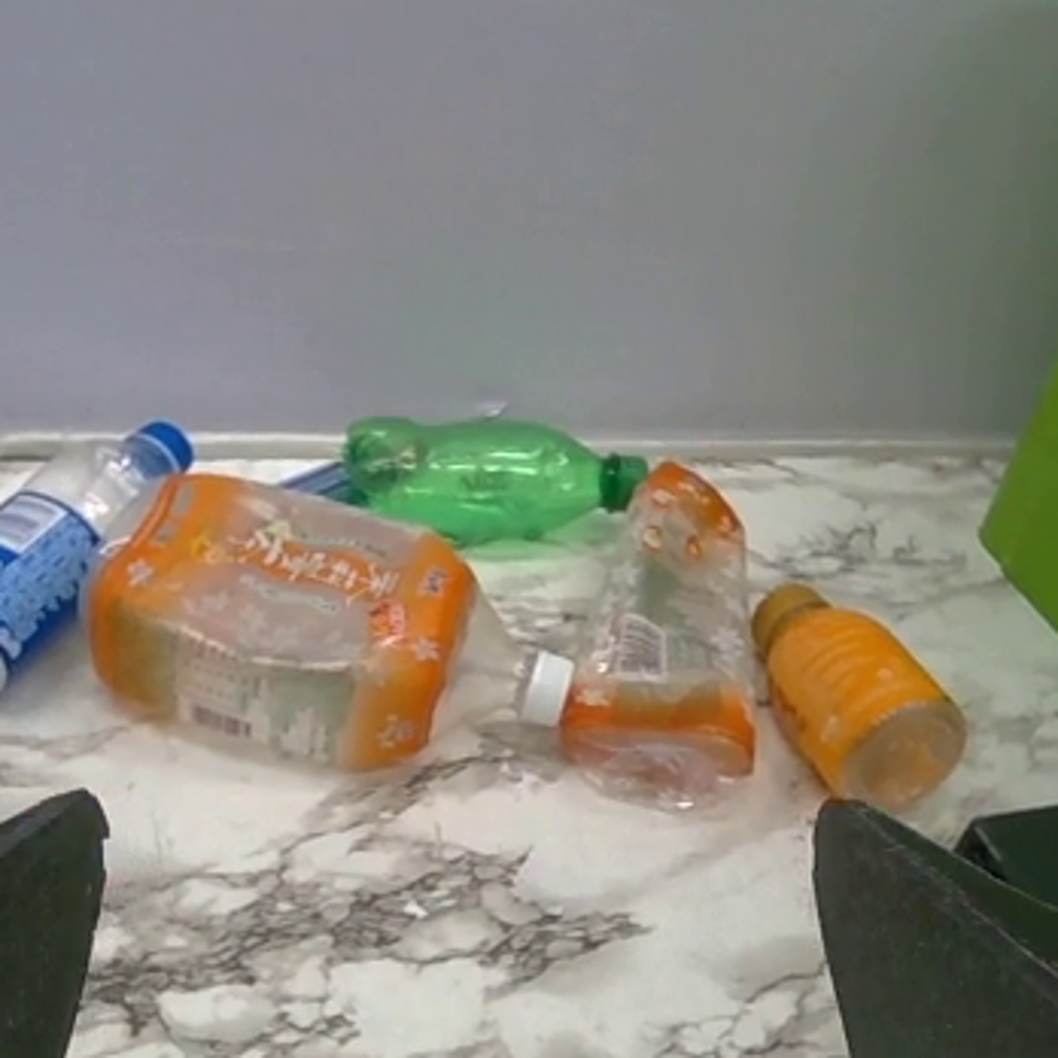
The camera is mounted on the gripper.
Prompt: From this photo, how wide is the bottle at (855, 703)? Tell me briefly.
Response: Roughly 6.2 cm.

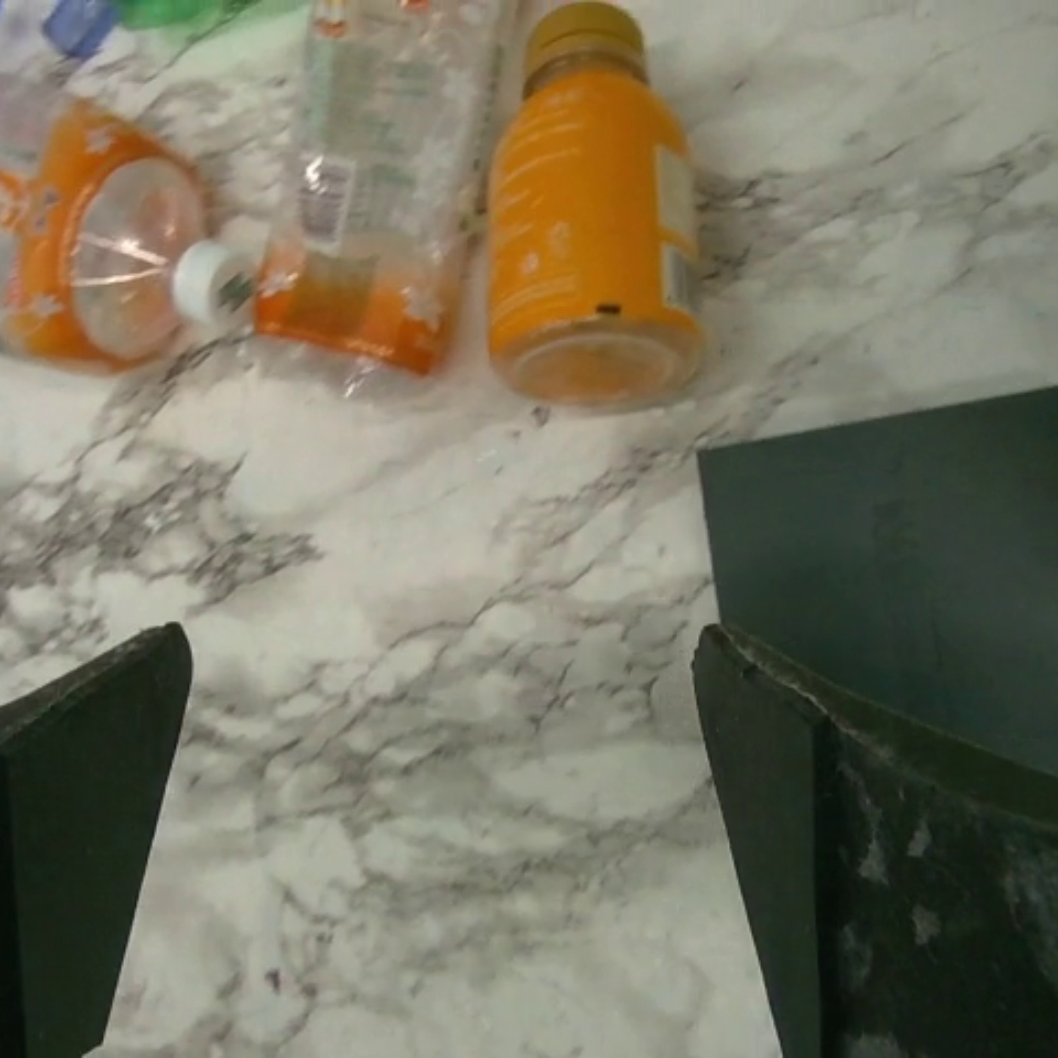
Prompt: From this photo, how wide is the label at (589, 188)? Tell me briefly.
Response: Roughly 5.8 cm.

